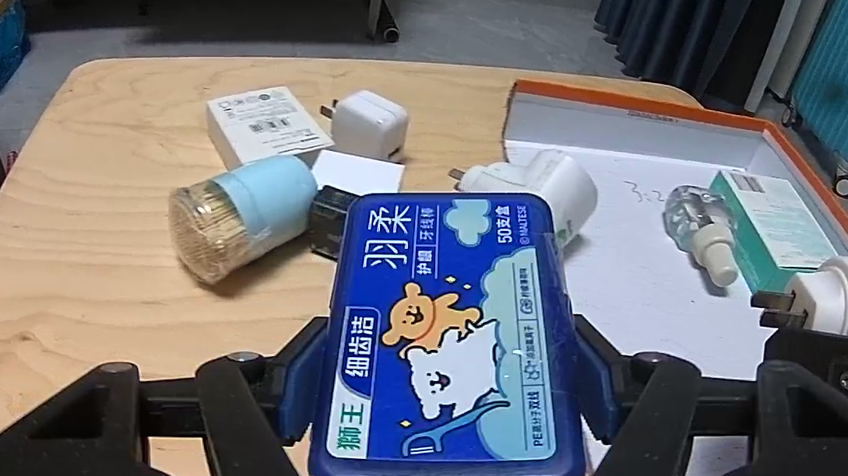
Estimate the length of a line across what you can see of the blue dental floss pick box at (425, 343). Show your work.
Physical span ≈ 5.7 cm
Edge pixels: (326, 343), (575, 343)
Span in pixels = 575 - 326 = 249 px
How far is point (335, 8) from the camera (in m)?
1.500
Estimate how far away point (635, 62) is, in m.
1.513
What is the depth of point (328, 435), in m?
0.113
